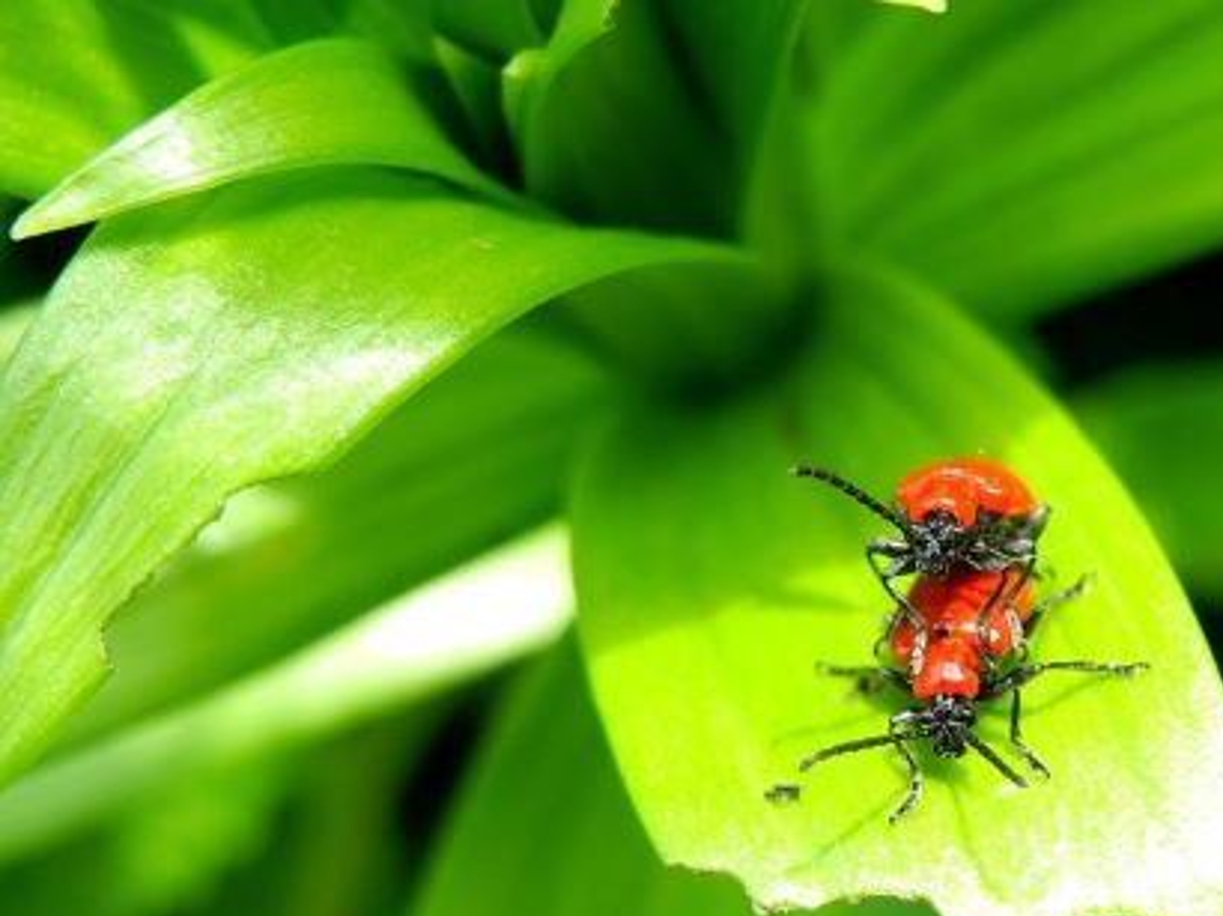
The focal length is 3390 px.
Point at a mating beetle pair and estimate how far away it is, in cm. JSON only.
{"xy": [956, 613], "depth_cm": 10.0}
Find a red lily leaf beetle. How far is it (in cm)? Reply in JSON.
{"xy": [959, 675], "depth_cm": 9.7}
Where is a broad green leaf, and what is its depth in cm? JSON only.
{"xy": [812, 598], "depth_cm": 10.0}
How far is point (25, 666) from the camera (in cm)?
8.8
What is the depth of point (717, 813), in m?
0.093
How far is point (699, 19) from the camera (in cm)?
10.2
